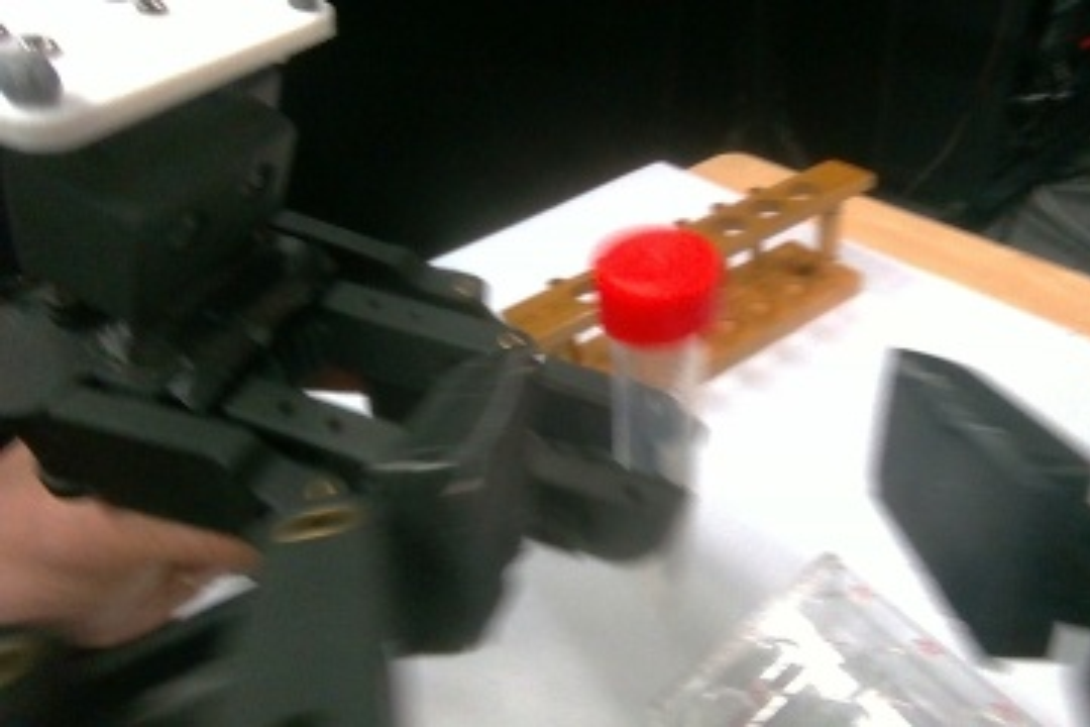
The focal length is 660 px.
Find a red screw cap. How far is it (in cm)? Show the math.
Location: (670, 295)
Edges: (597, 286), (716, 286)
Span in the image = 716 - 597 = 119 px
Real span ≈ 2.1 cm
Distance from the camera = focal length · real span / span in the image = 660 · 2.1 / 119 = 11.6 cm
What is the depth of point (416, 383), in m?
0.162
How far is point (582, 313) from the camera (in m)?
0.320
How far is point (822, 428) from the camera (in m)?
0.361
